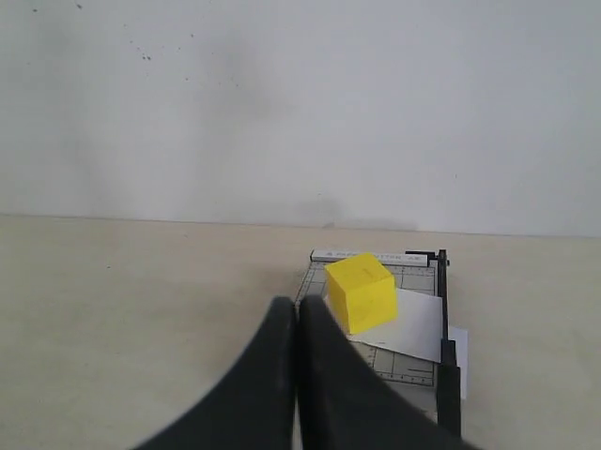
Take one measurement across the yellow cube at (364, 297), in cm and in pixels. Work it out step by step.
Physical span ≈ 8.6 cm
Edge pixels: (351, 256), (373, 326)
Span in pixels = sqrt((373 - 351)^2 + (326 - 256)^2) = 73 px
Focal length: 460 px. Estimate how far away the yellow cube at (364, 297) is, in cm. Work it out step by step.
Depth = focal length * physical span / span in pixels = 460 * 8.6 / 73 = 54.2 cm
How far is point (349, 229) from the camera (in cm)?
83.7
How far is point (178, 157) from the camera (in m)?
0.875
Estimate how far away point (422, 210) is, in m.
0.778
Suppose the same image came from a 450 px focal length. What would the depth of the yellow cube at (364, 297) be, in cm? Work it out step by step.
Depth = focal length * physical span / span in pixels = 450 * 8.6 / 73 = 53.0 cm
